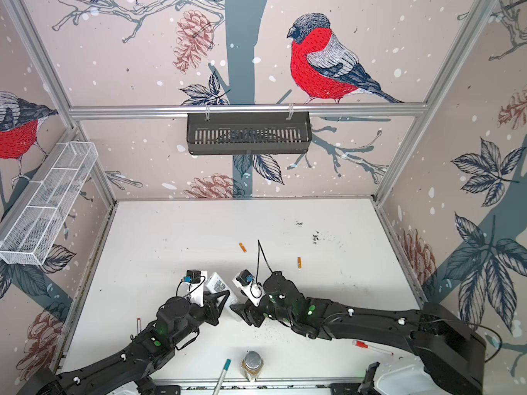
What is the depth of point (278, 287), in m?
0.635
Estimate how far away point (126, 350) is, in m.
0.580
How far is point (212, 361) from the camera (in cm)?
82.2
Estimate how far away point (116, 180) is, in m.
1.232
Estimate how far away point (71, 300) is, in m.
1.000
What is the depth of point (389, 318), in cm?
50.3
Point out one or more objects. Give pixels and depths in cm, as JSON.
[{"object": "silver metal binder clip", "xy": [252, 362], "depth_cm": 70.7}]
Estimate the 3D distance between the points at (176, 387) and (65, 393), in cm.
38.2
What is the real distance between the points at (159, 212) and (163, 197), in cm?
10.0
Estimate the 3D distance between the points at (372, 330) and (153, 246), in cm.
81.8
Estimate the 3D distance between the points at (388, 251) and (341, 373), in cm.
51.0
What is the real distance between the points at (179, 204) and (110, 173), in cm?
31.7
